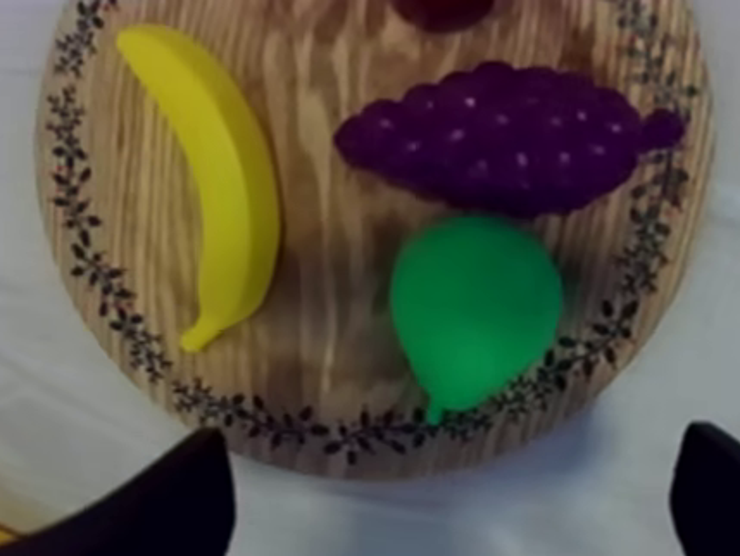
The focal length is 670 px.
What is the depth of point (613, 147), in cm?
23.9
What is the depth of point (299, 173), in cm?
30.4
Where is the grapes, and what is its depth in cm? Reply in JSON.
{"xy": [495, 135], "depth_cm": 23.7}
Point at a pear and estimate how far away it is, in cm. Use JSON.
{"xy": [471, 308], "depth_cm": 25.6}
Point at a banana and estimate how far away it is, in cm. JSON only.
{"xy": [219, 189], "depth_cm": 26.7}
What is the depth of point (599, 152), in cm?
23.8
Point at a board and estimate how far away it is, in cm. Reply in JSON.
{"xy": [309, 259], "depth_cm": 31.4}
